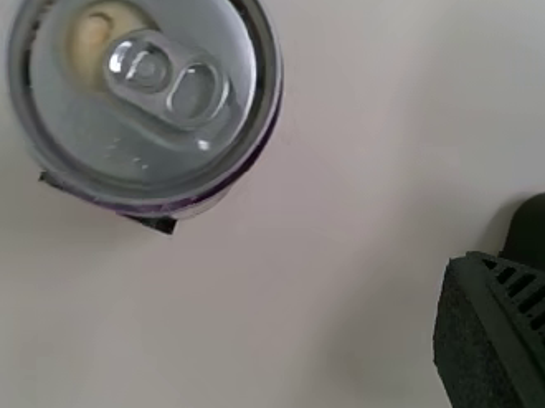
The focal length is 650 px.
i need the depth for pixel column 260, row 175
11.0 in
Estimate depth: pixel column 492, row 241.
11.5 in
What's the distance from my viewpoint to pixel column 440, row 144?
11.4 in
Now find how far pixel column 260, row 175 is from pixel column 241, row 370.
3.3 in
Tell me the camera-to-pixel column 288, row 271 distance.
11.0 in
